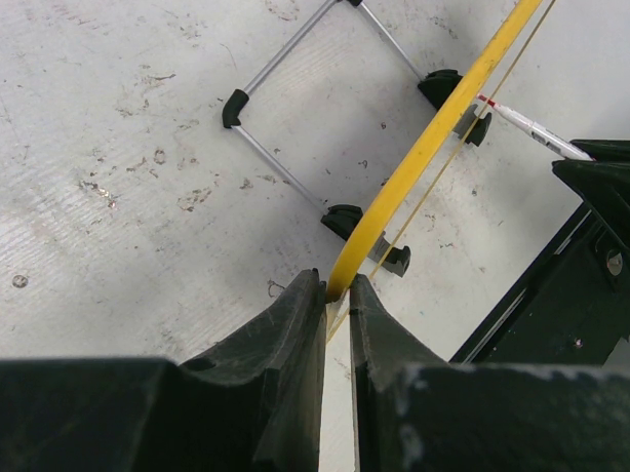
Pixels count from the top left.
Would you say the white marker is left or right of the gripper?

To center on the white marker, the arm must translate right.

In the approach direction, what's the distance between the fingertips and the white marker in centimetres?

Along where the gripper points, the separation between its tips and the white marker is 15.9 cm.

